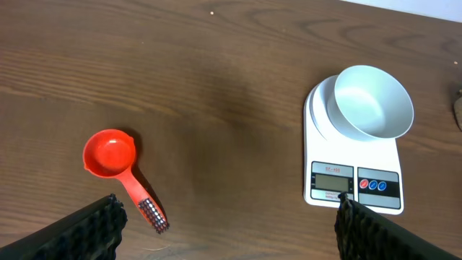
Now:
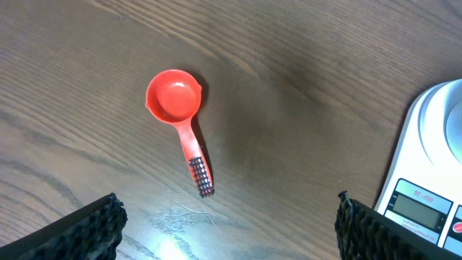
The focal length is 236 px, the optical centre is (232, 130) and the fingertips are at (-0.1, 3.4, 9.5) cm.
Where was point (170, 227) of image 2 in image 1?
out of view
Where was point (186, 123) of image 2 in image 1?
[127, 172]
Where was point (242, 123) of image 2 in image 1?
[178, 158]
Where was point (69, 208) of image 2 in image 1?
out of view
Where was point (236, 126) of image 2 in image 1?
[173, 162]
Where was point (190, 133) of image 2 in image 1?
[133, 179]
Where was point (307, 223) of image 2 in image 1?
[257, 224]
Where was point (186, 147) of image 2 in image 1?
[132, 193]
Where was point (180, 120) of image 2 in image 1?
[121, 172]
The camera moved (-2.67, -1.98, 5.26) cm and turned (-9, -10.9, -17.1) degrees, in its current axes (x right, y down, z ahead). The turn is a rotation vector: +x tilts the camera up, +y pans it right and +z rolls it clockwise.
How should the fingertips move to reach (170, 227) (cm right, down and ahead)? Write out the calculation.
In image 1: out of view, so can't triangulate
Depth ≈ 27.3 cm
Right of the camera ≈ -7.3 cm
Down from the camera ≈ 11.3 cm
From the fingertips = (right, down, depth) - fingertips = (-7.3, 11.3, 27.3) - (-0.1, 3.4, 9.5) = (-7.2, 7.9, 17.8) cm
Between the fingers? no
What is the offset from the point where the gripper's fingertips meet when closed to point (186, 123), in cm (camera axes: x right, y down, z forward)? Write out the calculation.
In image 1: (127, 172)
Lens distortion: small
Corrected for the turn = (127, 172) rotated by (9, 10.9, 17.1) degrees = (175, 110)
Shift in y = 110 - 123 = -13 px
Pixels from centre = 110 - 130 = -20 px
Depth = (focal length × move down - pixels from centre × move ahead) / shift = (236 × (-1.98) - (-20) × 5.26) / (-13) = (-467.28 - (-105.2)) / (-13) = -362.08 / (-13) = 27.9 cm
Right of the camera = (x - centre x) × depth / focal length = (186 - 232) × 27.9 / 236 = -5.4 cm
Down from the camera = (y - centre y) × depth / focal length = (123 - 130) × 27.9 / 236 = -0.8 cm
From the fingertips = (right, down, depth) - fingertips = (-5.4, -0.8, 27.9) - (-0.1, 3.4, 9.5) = (-5.3, -4.2, 18.4) cm
Between the fingers? no
